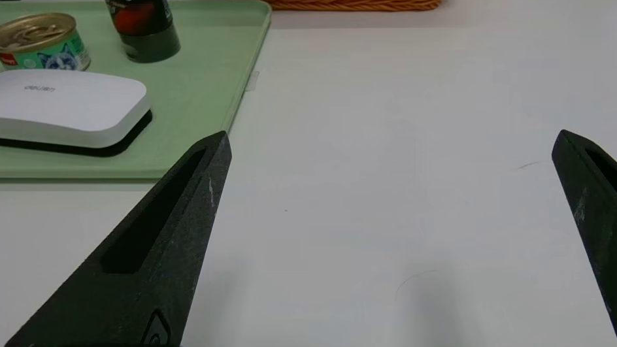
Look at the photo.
far object the spot at pixel (530, 41) vs the spot at pixel (371, 317): The spot at pixel (530, 41).
camera range to the spot at pixel (519, 115): 11.6 inches.
estimated 3D distance, the spot at pixel (58, 329) to the spot at pixel (371, 317): 6.0 inches.
the spot at pixel (58, 329)-the spot at pixel (78, 84) closer to camera: The spot at pixel (58, 329).
